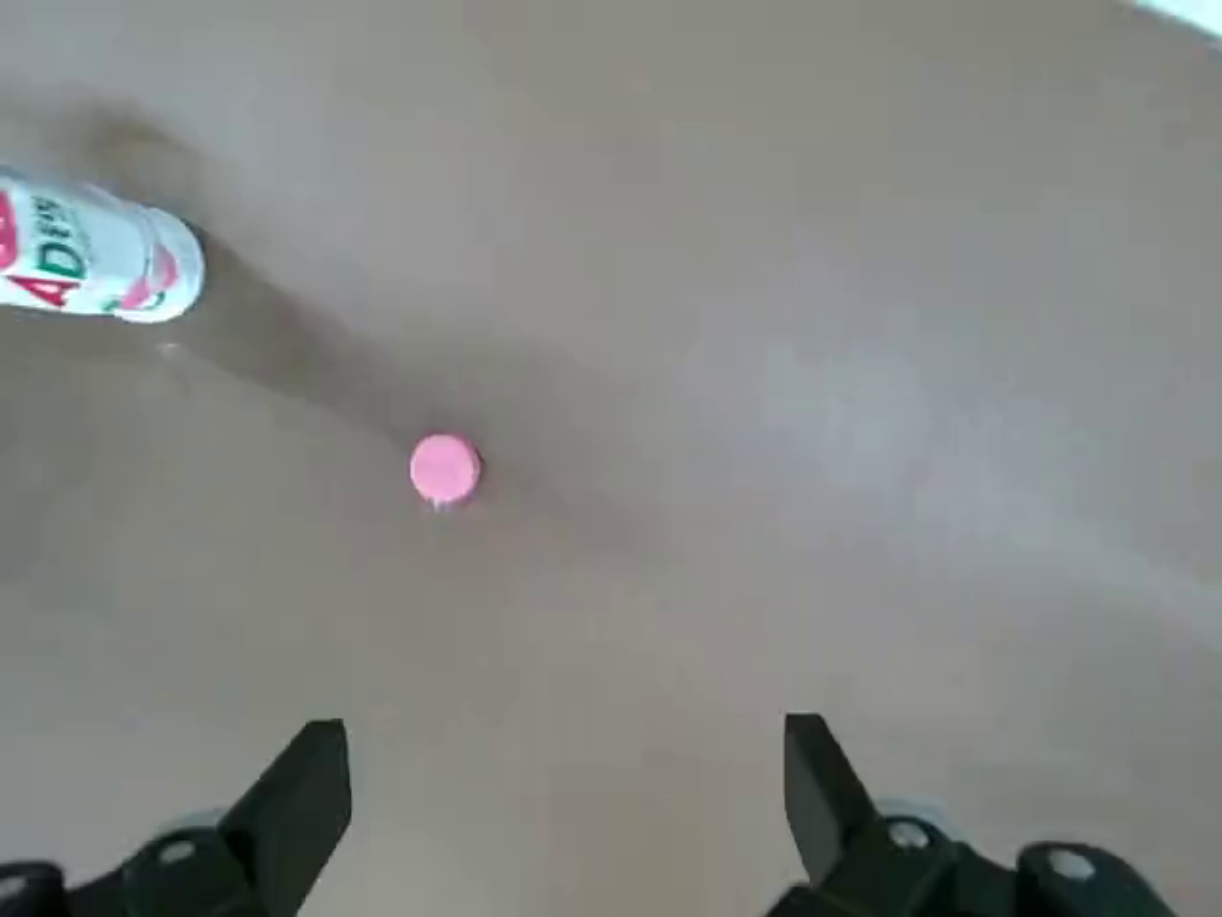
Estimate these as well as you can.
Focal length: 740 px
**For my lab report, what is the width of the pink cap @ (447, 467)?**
Around 4.1 cm.

